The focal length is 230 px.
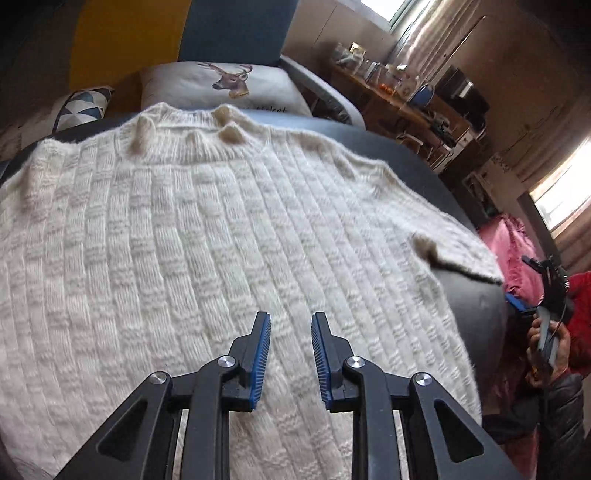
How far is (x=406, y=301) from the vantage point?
20.7 centimetres

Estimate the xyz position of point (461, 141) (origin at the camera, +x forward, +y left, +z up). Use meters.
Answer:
(1.460, -1.553, 1.066)

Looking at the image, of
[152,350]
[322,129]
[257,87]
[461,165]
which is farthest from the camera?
[461,165]

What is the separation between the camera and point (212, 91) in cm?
44.7

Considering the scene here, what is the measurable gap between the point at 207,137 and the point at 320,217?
0.148 meters

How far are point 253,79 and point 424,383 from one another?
28.79 inches

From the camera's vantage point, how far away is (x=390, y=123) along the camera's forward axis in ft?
3.393

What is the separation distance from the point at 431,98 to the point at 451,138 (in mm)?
443

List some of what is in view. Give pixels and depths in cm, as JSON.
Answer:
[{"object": "cream sweater", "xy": [207, 236], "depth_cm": 15.9}, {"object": "dark cushion", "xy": [417, 166], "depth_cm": 47.5}, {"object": "deer pillow", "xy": [222, 87], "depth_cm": 45.8}]

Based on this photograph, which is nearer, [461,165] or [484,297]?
[484,297]

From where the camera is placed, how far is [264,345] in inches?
3.76

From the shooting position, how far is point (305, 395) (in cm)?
13.2

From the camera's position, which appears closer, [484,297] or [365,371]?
[365,371]

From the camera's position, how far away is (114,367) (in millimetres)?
93

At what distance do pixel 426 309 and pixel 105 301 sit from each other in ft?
0.948

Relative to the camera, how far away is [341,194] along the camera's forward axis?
0.801 ft

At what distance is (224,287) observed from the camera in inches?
5.80

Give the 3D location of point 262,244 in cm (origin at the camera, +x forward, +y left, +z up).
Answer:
(17.5, 2.3, 0.9)
